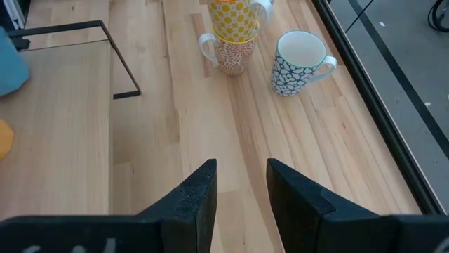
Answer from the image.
the patterned mug at (302, 56) horizontal offset from tool tip: Right by 131 mm
approach-axis distance from the fingertips to the yellow dotted mug at (234, 13): 293 mm
gripper advance to level with the patterned mug at (302, 56): 337 mm
